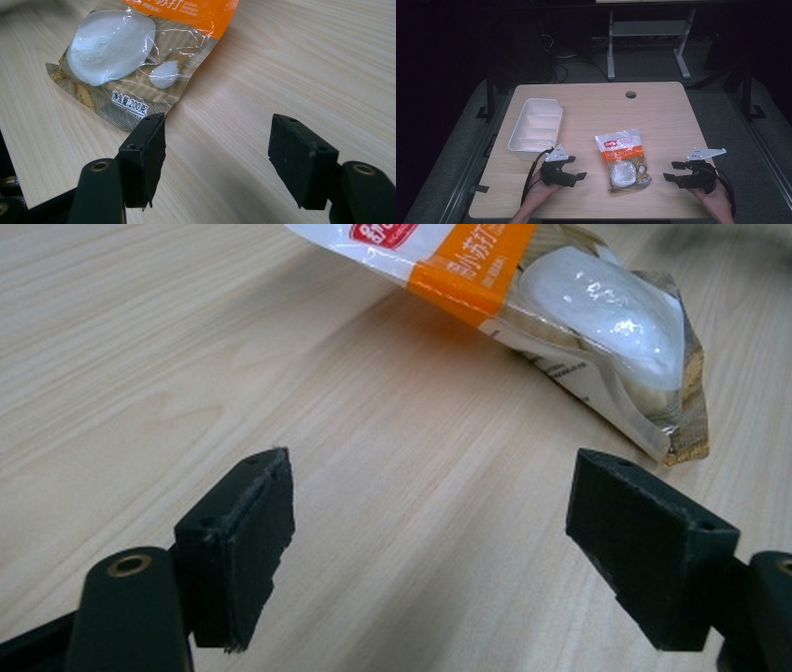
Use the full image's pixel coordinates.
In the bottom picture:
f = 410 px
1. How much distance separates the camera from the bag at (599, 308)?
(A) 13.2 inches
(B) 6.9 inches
B
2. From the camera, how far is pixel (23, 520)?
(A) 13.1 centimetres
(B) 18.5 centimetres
A
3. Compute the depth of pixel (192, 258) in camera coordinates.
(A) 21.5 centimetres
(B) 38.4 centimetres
A
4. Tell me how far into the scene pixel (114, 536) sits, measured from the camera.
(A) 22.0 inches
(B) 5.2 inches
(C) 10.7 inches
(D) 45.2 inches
B
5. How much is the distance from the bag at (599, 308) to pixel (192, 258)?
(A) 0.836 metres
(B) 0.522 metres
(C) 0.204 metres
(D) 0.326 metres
C
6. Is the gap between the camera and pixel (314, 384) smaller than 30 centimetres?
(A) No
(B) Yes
B
